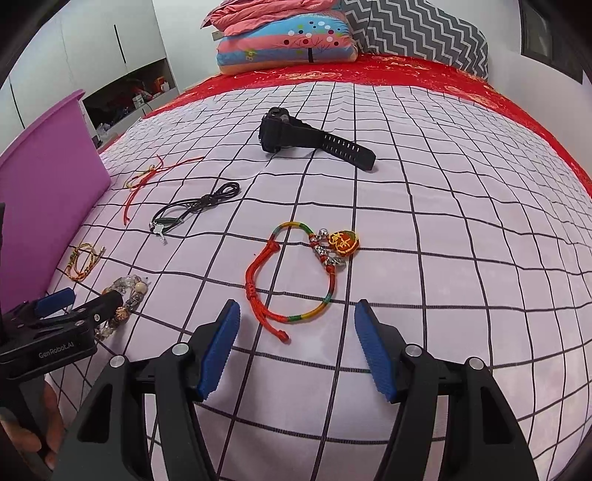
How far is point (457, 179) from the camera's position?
0.18m

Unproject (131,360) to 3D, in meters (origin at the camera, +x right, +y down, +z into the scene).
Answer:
(-0.116, 0.075, 0.114)

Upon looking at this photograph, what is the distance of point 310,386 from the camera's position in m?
0.10

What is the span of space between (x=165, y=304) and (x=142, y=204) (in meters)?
0.15

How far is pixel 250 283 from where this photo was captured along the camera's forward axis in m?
0.14

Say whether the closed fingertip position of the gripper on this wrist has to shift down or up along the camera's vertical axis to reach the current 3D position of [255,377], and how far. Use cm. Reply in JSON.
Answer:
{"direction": "down", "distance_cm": 3.0}

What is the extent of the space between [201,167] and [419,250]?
0.810 ft

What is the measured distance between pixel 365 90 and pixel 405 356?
0.53 m

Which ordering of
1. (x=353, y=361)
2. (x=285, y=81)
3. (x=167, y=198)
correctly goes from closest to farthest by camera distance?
(x=353, y=361)
(x=167, y=198)
(x=285, y=81)

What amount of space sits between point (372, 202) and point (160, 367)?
0.17m

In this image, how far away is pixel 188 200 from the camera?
205 mm

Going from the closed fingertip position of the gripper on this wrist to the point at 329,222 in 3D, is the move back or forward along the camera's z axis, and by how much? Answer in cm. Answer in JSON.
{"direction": "forward", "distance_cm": 3.5}

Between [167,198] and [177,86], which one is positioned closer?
[167,198]

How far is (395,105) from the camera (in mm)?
328

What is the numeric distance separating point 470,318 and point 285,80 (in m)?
0.71

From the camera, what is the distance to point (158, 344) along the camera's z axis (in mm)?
120

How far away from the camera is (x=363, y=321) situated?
10.2cm

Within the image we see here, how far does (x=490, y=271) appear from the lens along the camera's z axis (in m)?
0.12

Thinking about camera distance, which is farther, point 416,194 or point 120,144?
point 120,144

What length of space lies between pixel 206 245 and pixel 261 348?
0.302 ft

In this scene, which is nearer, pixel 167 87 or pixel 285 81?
pixel 285 81

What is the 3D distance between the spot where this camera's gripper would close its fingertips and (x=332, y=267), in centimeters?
3.5

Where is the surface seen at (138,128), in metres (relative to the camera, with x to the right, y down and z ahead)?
(-0.504, -0.391, 0.509)

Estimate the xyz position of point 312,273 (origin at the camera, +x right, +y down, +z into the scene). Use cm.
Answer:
(0.9, 1.3, 14.1)

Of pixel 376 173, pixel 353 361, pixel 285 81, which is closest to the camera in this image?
pixel 353 361

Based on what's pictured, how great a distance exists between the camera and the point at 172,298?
14.1cm

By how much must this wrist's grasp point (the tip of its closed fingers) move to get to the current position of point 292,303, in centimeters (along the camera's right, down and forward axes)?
(-0.4, -0.7, 0.2)
